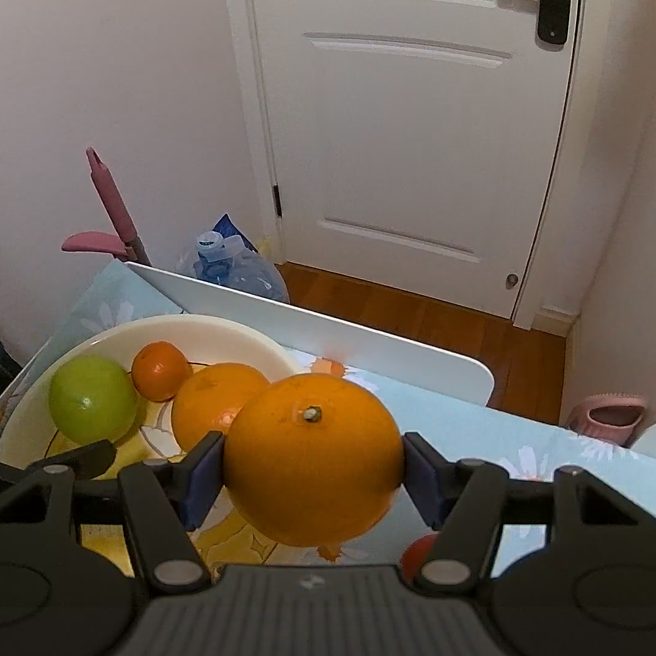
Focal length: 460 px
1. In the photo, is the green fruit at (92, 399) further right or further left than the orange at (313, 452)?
left
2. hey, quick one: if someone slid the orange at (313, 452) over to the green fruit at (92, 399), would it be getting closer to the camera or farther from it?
farther
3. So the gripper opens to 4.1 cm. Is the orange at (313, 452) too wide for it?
yes
